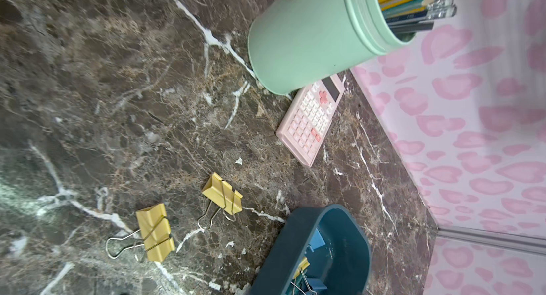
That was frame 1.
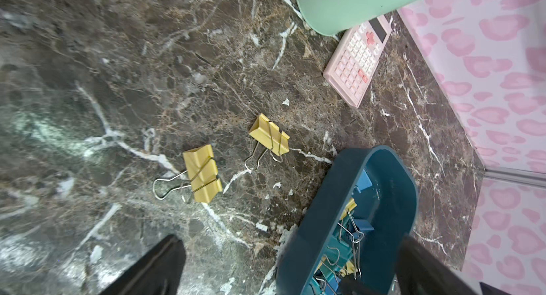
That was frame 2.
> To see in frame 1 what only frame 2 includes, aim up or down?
down
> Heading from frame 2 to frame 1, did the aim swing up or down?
up
